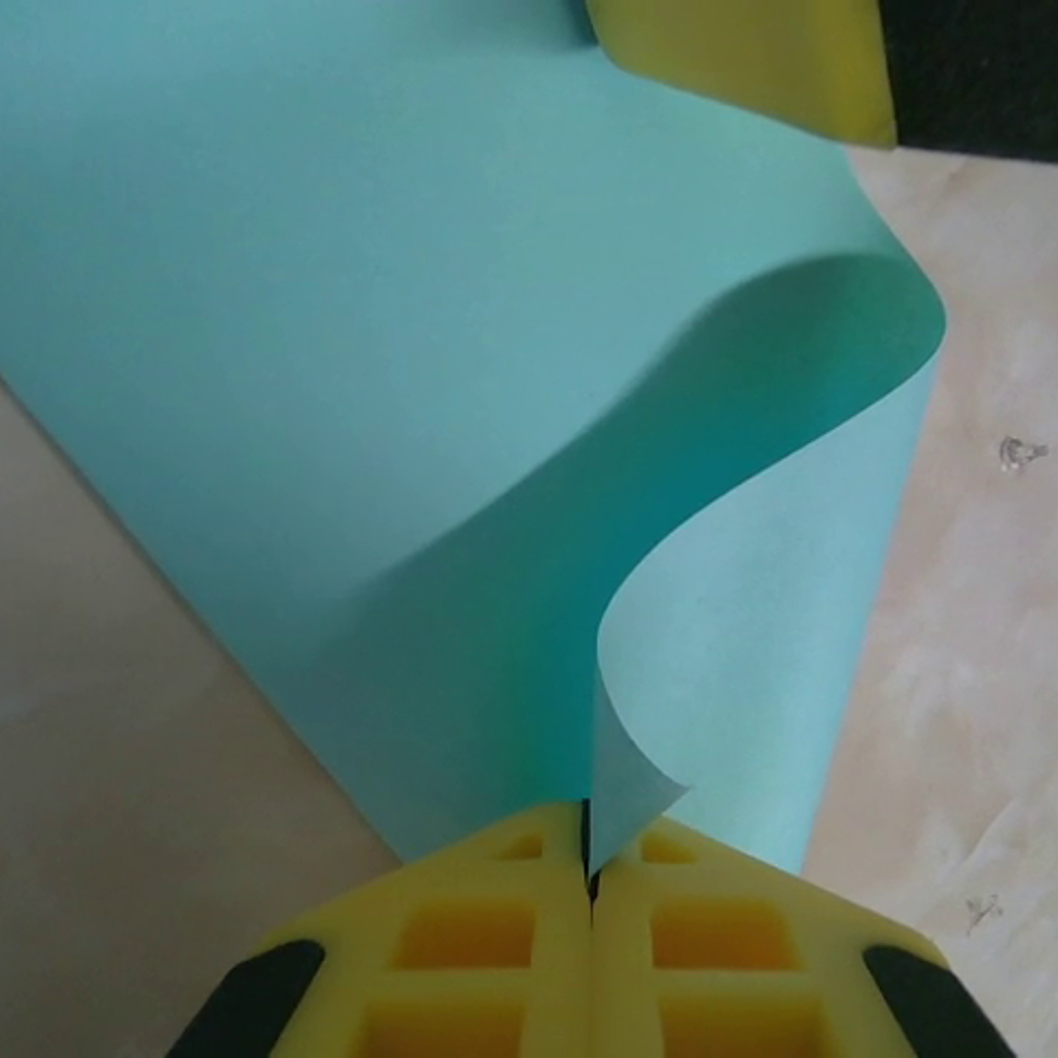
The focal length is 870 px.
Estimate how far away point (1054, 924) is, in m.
0.168
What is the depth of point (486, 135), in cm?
8.9
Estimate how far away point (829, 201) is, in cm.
11.1
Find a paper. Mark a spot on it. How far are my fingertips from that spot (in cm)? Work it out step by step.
Where the fingertips would meet: at (594, 852), depth ≈ 9.4 cm
Paper: at (404, 307), depth ≈ 8.8 cm
Ahead = object depth − fingertip depth = 8.8 − 9.4 = -0.6 cm
Right of the fingertips ≈ -1.9 cm
Down from the fingertips ≈ -5.7 cm
Total distance = √(ahead² + right² + down²) = √((-0.6)² + (-1.9)² + (-5.7)²) = 6.0 cm
